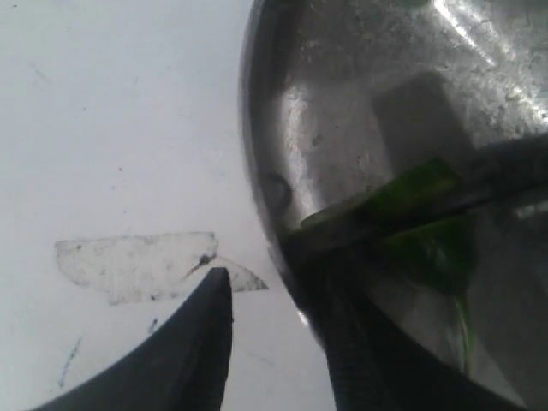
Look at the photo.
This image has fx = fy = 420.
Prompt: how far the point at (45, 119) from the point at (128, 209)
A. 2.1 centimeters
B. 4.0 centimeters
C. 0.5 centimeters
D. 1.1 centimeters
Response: B

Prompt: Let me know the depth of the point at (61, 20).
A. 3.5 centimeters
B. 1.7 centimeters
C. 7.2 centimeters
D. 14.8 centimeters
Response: D

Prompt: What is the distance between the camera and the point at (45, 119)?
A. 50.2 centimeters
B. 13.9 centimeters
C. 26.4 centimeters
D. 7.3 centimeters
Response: B

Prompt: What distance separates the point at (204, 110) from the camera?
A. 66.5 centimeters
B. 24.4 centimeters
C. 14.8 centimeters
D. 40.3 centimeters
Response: C

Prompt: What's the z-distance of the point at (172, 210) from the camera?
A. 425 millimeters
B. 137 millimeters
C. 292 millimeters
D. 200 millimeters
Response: B

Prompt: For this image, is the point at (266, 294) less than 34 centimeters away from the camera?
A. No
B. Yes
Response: B

